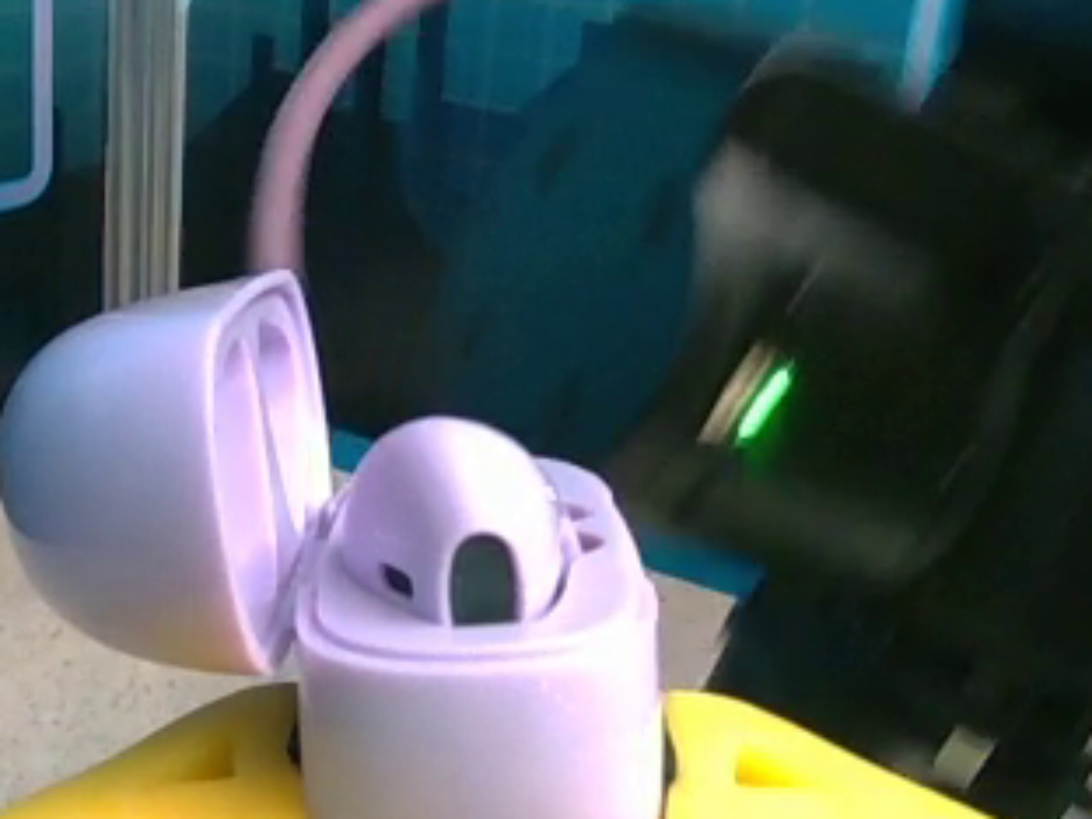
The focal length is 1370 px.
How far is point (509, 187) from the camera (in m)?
0.191
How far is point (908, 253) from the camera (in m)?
0.172
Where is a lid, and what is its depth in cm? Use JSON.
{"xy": [166, 442], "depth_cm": 7.3}
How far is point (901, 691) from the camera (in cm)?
20.1
